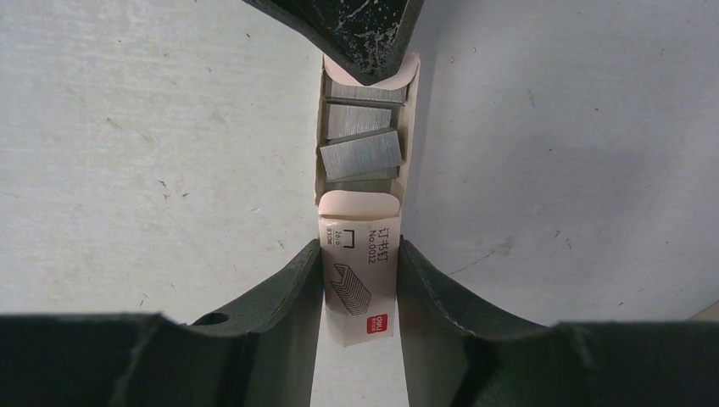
farthest of the point at [207, 202] and the point at [92, 51] = point at [207, 202]
camera proximity the point at [148, 153] vs the point at [593, 228] = point at [148, 153]
nearest to cam (the point at [70, 303]|the point at [125, 127]) = point at [125, 127]
